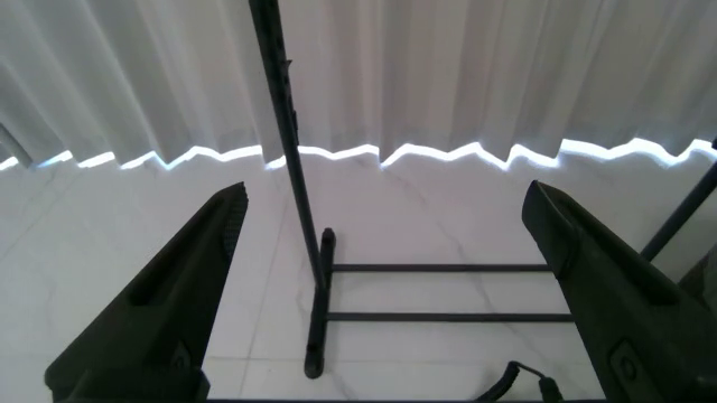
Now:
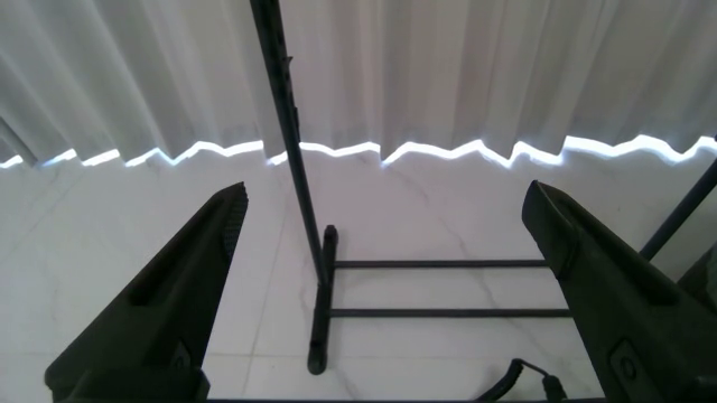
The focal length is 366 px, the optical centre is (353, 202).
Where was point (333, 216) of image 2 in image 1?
[331, 219]
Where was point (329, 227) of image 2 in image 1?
[327, 230]
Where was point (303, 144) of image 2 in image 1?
[301, 148]
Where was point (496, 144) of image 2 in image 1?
[493, 147]
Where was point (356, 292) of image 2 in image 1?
[354, 296]
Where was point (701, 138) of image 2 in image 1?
[695, 141]
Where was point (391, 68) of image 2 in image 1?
[389, 72]
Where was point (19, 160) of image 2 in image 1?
[15, 162]
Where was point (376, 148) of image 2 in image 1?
[375, 150]
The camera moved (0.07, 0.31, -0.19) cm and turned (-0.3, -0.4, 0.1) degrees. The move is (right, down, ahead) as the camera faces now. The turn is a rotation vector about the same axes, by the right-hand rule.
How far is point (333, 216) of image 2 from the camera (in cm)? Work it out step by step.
In image 1: (331, 219)
Lens distortion: small
Without the rotation = (331, 219) rotated by (0.3, 0.4, -0.1) degrees = (334, 217)
Shift in x = 334 - 333 = 1 px, too small to triangulate
Estimated depth ~ 115.4 cm
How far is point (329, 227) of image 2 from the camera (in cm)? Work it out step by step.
In image 1: (327, 230)
Lens distortion: small
Without the rotation = (327, 230) rotated by (0.3, 0.4, -0.1) degrees = (330, 228)
Shift in x = 330 - 329 = 1 px, too small to triangulate
Estimated depth ~ 107.3 cm
